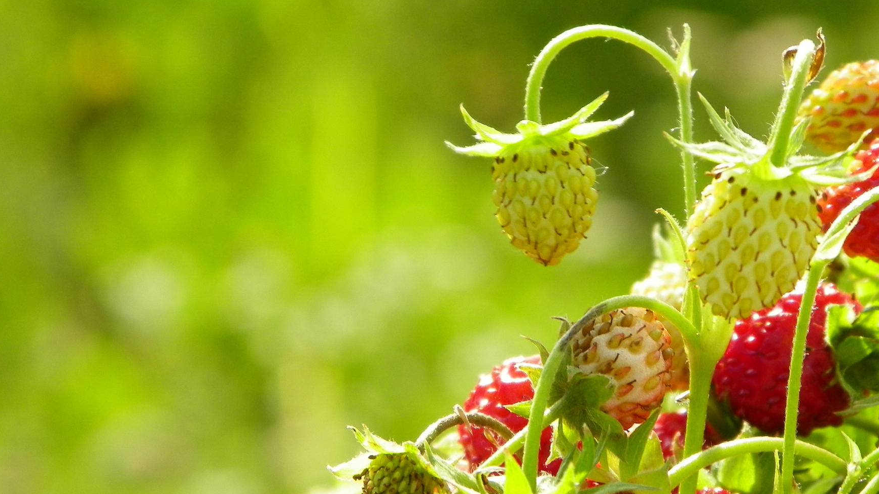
Looking at this photo, what's the depth of the green sepal at (536, 130)?
1: 0.23 metres
2: 0.16 metres
3: 0.11 metres
2
Is it more than 0.2 metres from the camera to the yellow-green unripe berry at (750, 238)?
1: Yes
2: No
2
How far away from the viewer does the unripe green strawberry at (542, 181) sit?
1: 0.34 metres
2: 0.16 metres
2
Which is the more faraway one, the point at (830, 371) or the point at (718, 245)?
1: the point at (830, 371)
2: the point at (718, 245)
1
Distance, the point at (830, 371) to the yellow-green unripe berry at (750, 238)?
1: 0.03 metres
2: 0.05 metres
1
